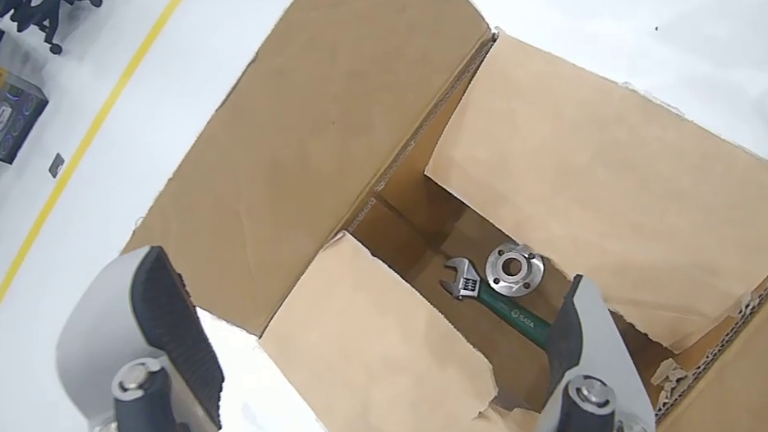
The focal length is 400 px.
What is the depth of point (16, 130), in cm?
212.0
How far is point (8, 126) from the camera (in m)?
2.090
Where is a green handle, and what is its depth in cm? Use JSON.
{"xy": [494, 301], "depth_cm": 39.9}
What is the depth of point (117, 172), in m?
1.732
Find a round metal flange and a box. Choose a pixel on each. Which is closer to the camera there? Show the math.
Round metal flange: at (511, 267), depth ≈ 40.3 cm
Box: at (602, 202), depth ≈ 25.3 cm
Comparison: 25.3 < 40.3
Answer: box
